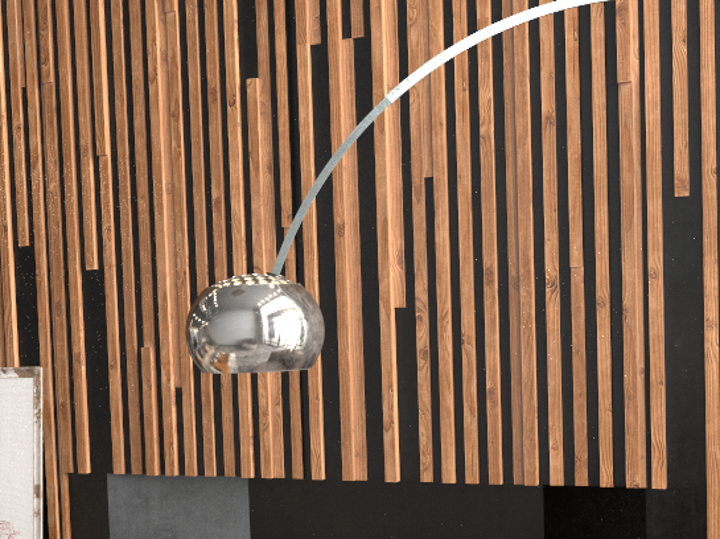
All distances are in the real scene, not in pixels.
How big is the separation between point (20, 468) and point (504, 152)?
2358 millimetres

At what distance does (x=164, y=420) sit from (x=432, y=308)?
1.18 meters

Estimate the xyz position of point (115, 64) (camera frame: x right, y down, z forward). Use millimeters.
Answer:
(-976, -814, 4658)

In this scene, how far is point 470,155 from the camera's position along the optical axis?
4.14 metres

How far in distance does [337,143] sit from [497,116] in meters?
0.58

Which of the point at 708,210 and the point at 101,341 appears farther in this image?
the point at 101,341

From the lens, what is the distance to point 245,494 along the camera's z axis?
4903 mm

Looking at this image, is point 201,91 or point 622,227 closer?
point 622,227

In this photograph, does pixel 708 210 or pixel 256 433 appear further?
pixel 256 433

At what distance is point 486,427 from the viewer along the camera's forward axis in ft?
13.4

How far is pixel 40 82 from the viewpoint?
4.80 m

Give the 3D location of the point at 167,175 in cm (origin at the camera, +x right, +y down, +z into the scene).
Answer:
(-76, -37, 457)

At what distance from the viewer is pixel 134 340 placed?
460 centimetres

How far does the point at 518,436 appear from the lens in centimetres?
404

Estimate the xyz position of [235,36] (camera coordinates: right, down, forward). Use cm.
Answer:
(-47, -87, 446)

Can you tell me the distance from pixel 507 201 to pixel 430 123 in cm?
40

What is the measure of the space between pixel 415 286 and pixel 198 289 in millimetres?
883

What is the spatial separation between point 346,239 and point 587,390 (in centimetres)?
102

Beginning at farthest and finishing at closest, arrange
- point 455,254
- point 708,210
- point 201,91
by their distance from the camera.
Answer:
point 201,91
point 455,254
point 708,210

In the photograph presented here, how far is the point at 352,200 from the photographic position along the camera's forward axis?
4.29 meters

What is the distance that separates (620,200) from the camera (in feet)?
13.0

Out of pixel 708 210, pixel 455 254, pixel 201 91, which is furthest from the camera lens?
pixel 201 91

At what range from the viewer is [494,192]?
4.10m
